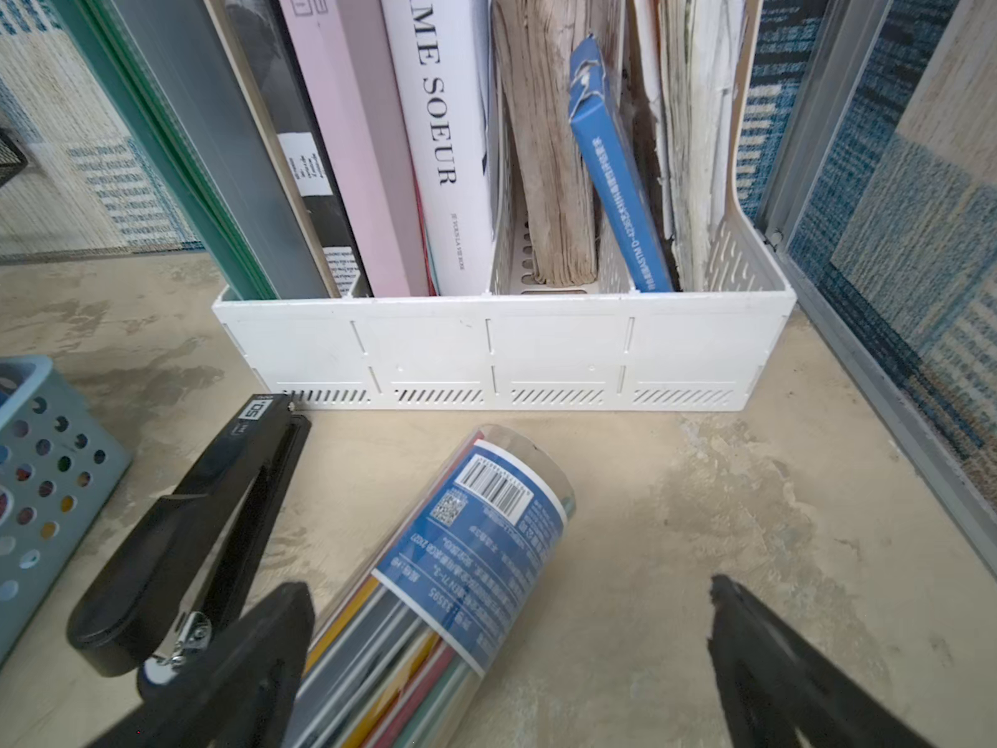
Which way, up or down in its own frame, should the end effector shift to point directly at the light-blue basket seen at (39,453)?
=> down
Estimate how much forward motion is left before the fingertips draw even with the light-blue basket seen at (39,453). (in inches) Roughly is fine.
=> 5
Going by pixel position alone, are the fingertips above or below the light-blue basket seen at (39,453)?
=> below
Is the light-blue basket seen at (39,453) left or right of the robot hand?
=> left
